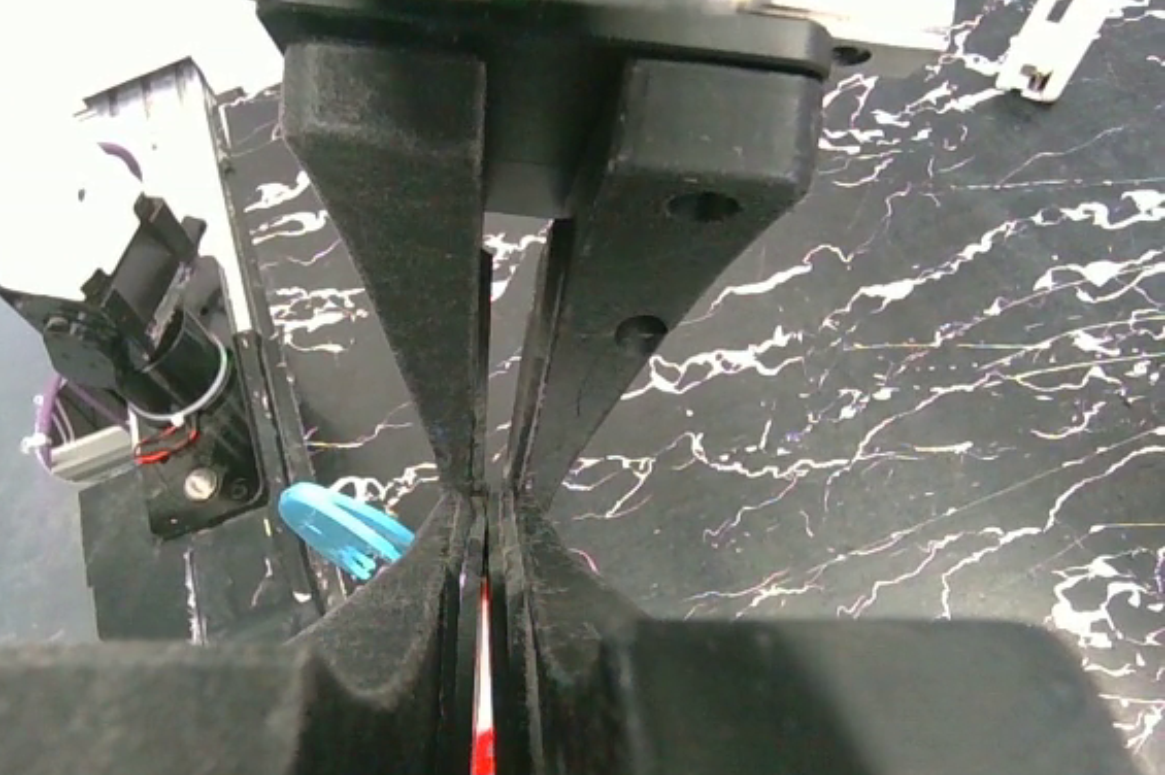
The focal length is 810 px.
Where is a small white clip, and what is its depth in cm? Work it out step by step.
Pixel: (1038, 64)
Endpoints: (1031, 12), (1087, 47)
Apparent size = sqrt((1087 - 1031)^2 + (47 - 12)^2) = 66 px
Real size ≈ 4.0 cm
Distance from the camera = focal length * real size / apparent size = 810 * 4.0 / 66 = 49.1 cm
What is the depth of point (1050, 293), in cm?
43.9
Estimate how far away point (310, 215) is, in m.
0.57
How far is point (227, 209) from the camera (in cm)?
58.5
